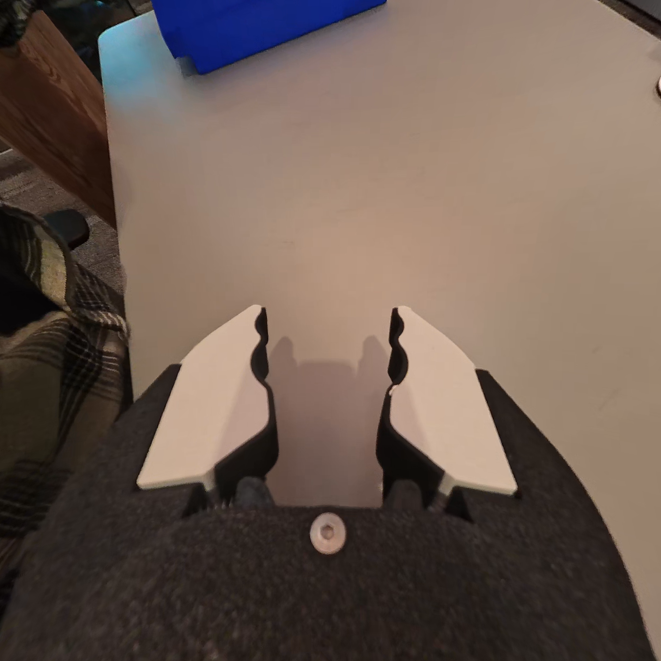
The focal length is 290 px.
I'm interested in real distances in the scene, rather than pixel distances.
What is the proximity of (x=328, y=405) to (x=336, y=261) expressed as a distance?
0.124 meters

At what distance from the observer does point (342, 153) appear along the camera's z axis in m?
0.304

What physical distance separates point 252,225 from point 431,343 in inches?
9.55

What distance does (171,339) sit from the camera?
0.258 m

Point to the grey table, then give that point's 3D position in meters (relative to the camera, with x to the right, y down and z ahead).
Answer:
(360, 169), at (0.029, -0.160, 0.292)

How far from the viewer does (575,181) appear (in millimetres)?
249

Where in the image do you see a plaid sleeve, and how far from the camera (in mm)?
(37, 378), 244 mm

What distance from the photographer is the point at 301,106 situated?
33.9 cm

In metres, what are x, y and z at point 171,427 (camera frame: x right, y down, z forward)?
(-0.038, 0.023, 0.071)

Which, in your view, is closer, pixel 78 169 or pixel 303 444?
pixel 303 444

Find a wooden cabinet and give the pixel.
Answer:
(45, 118)

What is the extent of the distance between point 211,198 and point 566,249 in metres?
0.329

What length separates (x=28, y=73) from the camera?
497mm

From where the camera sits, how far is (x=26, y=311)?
0.277 meters

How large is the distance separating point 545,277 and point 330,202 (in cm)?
19.3

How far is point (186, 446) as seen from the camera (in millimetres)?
67

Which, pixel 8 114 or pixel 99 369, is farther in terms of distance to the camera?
pixel 8 114

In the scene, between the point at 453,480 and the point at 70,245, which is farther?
the point at 70,245

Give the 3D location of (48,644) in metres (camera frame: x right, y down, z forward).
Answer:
(-0.039, 0.043, 0.040)

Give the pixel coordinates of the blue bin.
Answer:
[268,20]

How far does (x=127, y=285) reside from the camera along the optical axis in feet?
0.937
